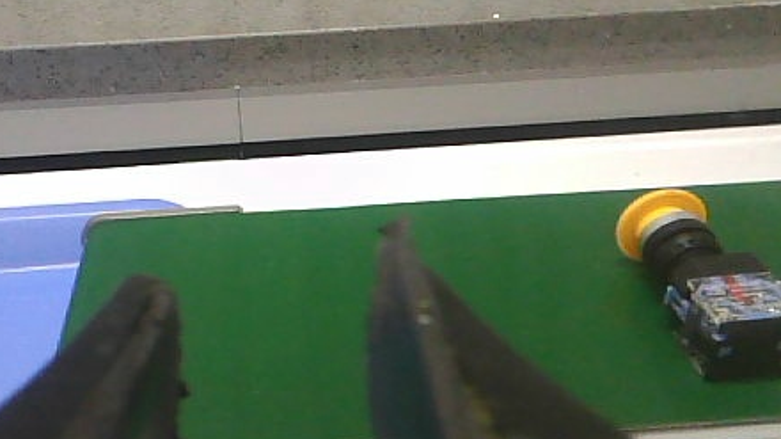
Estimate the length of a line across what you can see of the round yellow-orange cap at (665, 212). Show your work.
True size ≈ 3.9 cm
Edge pixels: (617, 240), (695, 195)
Size in pixels = √((695 − 617)² + (240 − 195)²) = 90 px
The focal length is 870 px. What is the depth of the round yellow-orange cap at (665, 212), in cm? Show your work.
Distance = focal length × true size / size in pixels = 870 × 3.9 / 90 = 37.7 cm
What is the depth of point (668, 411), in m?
0.319
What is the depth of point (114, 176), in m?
0.600
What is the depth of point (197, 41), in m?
0.572
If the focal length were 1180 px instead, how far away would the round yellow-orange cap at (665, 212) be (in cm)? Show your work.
Distance = focal length × true size / size in pixels = 1180 × 3.9 / 90 = 51.1 cm
